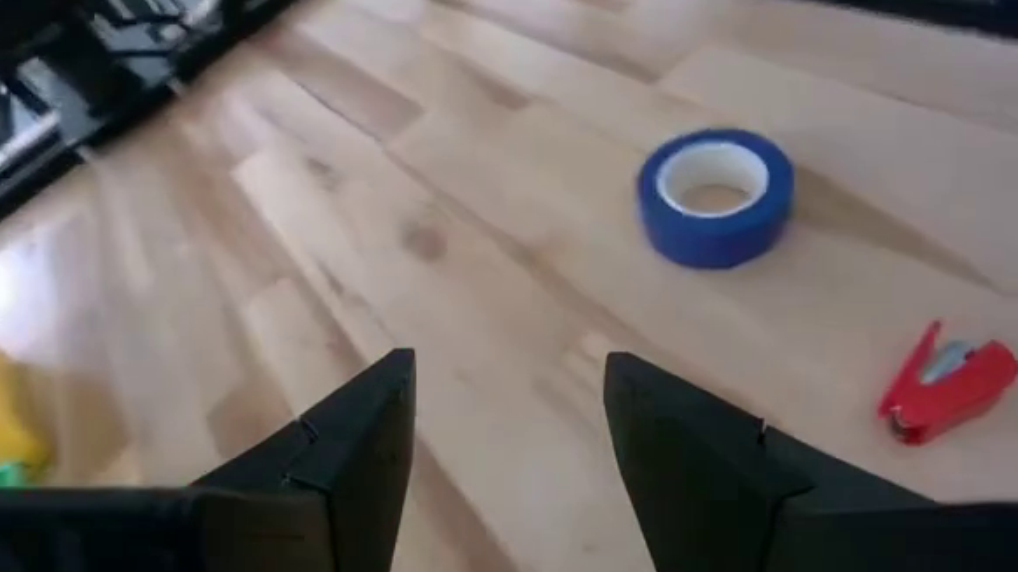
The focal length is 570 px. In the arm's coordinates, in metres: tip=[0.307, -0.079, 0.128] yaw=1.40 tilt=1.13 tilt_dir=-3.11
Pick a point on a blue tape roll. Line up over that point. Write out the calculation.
Blue tape roll: pixel (712, 158)
Going straight down, the gripper lands at: (635, 567)
Gap right in the image: about 0.074 m
Gap up in the image: about 0.162 m
Image right, in the arm's axes = (cos(yaw), sin(yaw)) = (cos(1.40), sin(1.40)) = (0.170, 0.985)
Image up, in the arm's axes = (-sin(yaw), cos(yaw)) = (-0.985, 0.170)
Move = gap right * image right + gap up * image up = 0.074 * (0.170, 0.985) + 0.162 * (-0.985, 0.170) = (-0.147, 0.100) m
Target = tip + move = (0.307, -0.079) + (-0.147, 0.100) = (0.160, 0.021) m
Distance to move = sqrt((-0.147)^2 + 0.100^2) = 0.178 m
Lined up before moving (within 0.02 m)? 0.178 >= 0.02, so no
